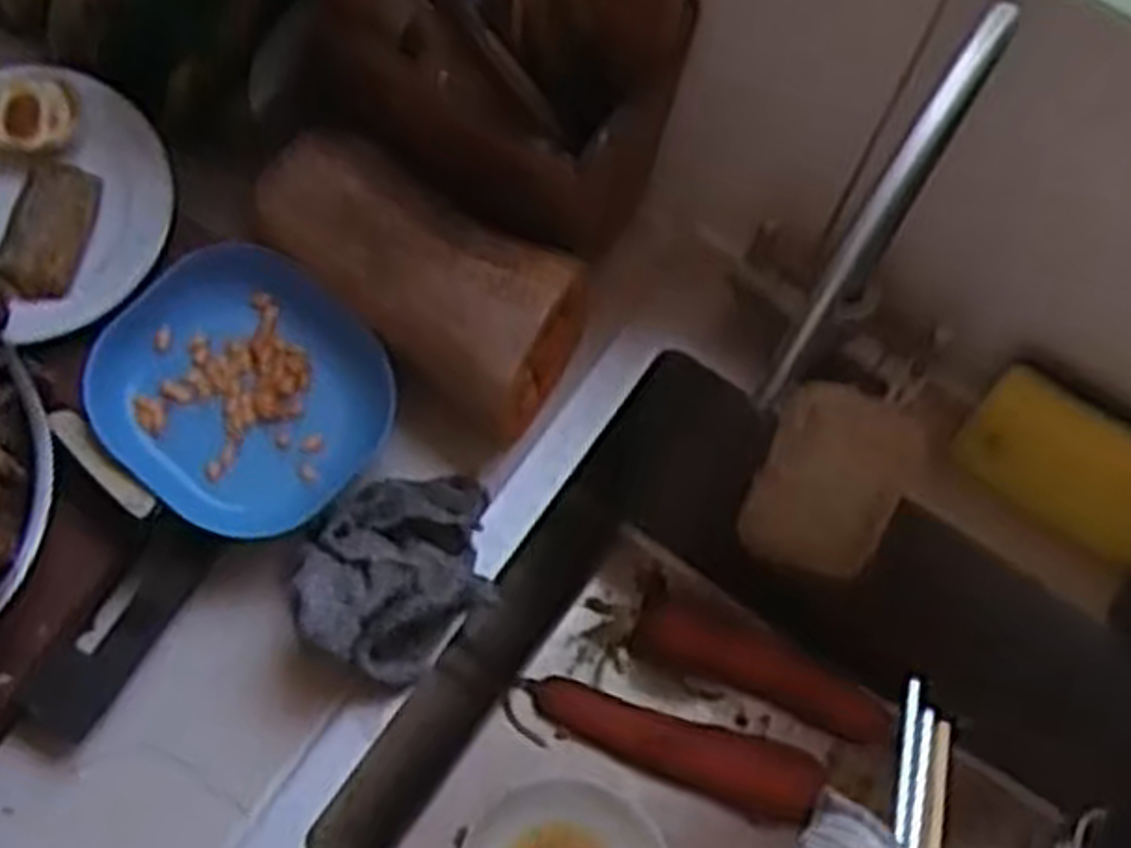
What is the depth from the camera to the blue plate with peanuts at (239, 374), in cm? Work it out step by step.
Opposite edges: (142, 291), (344, 491)
Real span across the line of sight ≈ 13.8 cm
Apparent span = √((344 - 142)² + (491 - 291)²) = 284 px
Focal length ≈ 1380 px
Depth = focal length × real span / apparent span = 1380 × 13.8 / 284 = 67.1 cm
